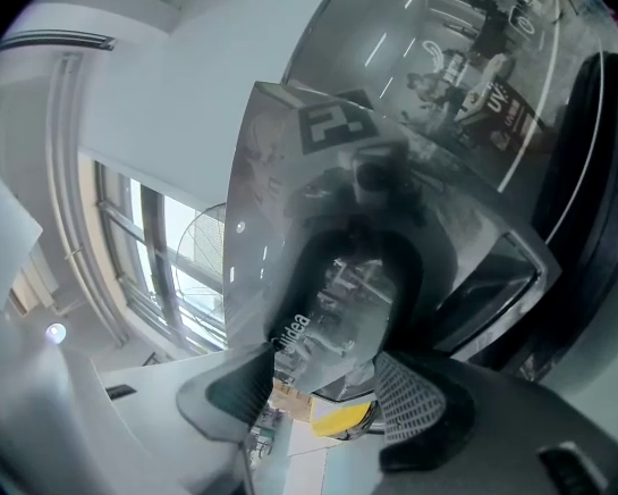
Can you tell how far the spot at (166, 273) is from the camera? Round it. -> The spot at (166, 273) appears at a camera distance of 197 centimeters.
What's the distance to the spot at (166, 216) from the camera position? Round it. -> Along the camera's viewing axis, the spot at (166, 216) is 164 centimeters out.
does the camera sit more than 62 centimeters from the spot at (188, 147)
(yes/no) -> Yes
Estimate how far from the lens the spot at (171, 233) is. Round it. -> Relative to the camera, the spot at (171, 233) sits at a depth of 172 centimeters.
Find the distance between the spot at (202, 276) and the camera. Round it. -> Along the camera's viewing axis, the spot at (202, 276) is 80 centimeters out.
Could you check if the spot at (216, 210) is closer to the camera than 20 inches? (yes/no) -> No
